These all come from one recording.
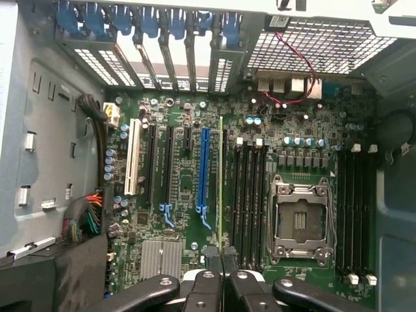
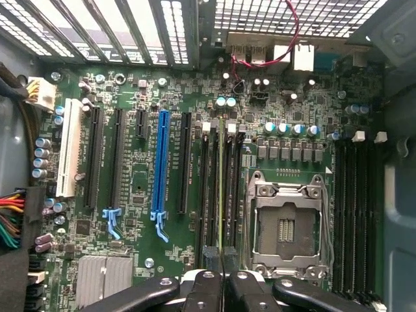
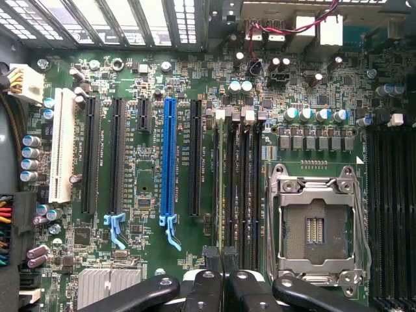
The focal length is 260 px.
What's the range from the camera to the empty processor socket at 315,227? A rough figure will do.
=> 20 centimetres
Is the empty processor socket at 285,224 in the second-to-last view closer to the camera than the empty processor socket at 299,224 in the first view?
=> Yes
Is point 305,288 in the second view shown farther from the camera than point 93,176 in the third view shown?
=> No
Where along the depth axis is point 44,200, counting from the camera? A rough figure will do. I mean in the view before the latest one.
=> 23 centimetres
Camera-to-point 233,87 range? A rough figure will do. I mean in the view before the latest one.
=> 24 centimetres
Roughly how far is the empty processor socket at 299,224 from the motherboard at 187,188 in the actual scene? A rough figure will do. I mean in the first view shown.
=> 14 centimetres
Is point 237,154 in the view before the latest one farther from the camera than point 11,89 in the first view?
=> Yes
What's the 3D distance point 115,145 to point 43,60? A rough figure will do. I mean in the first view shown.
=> 13 centimetres
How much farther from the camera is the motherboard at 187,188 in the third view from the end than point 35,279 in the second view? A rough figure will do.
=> 9 centimetres
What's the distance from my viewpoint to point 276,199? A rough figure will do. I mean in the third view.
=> 20 centimetres
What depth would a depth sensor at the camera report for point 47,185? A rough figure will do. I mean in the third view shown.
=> 20 centimetres
